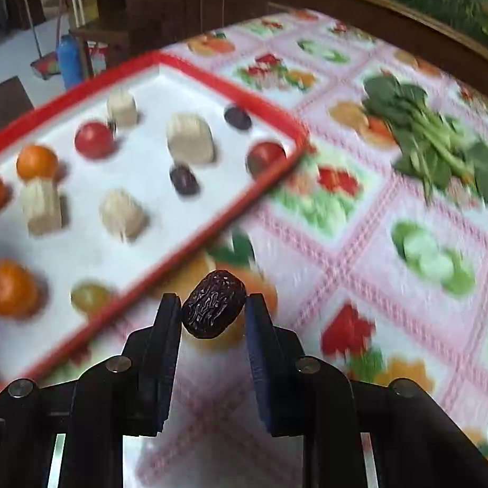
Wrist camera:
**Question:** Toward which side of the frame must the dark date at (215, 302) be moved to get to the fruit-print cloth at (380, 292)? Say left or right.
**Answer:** right

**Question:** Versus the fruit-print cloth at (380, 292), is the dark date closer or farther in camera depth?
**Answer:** closer

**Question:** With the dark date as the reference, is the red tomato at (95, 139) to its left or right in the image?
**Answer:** left

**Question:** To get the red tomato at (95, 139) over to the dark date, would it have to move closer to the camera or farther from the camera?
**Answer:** closer

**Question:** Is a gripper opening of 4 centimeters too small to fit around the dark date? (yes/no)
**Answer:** no

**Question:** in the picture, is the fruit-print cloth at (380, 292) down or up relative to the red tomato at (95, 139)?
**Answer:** down

